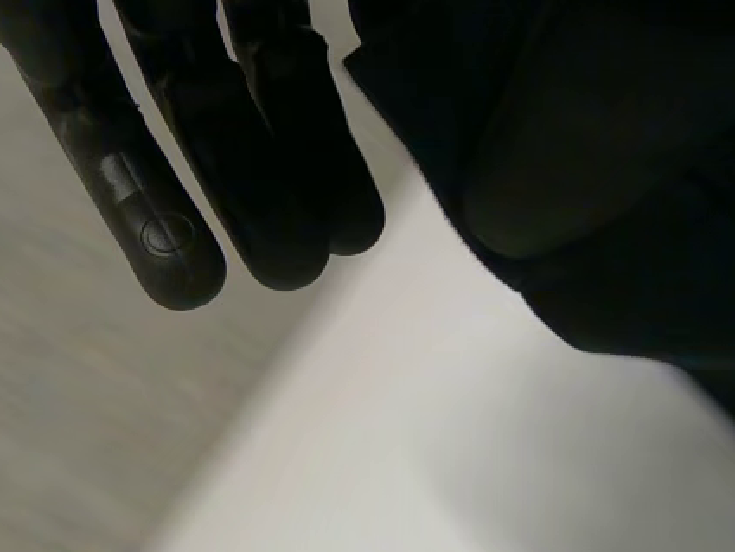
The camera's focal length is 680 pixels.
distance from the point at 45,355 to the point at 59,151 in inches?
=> The distance is about 6.8 inches.
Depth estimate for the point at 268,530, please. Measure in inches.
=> It's 16.7 inches away.
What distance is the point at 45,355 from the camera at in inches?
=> Depth: 22.5 inches.
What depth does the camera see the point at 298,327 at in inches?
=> I'd say 23.9 inches.
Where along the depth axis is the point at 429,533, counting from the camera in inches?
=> The depth is 12.0 inches.
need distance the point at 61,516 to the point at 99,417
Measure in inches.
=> Around 3.8 inches.
